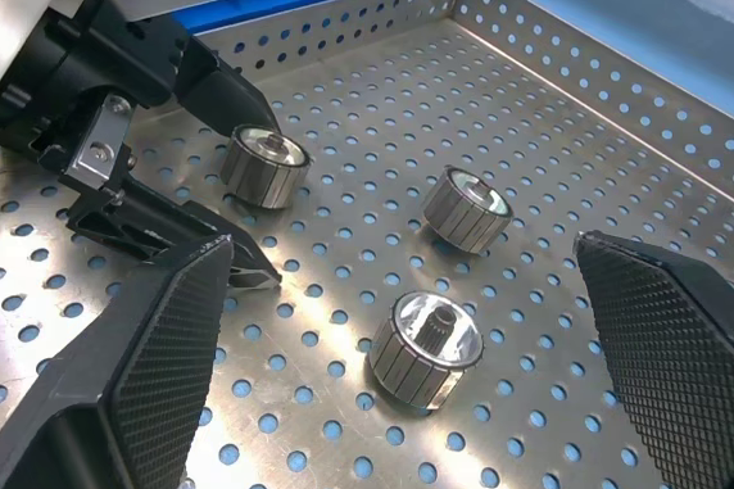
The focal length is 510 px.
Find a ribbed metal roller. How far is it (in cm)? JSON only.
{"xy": [429, 342], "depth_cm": 17.0}
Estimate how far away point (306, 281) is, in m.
0.213
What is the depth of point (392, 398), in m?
0.185
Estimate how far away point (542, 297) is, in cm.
23.3
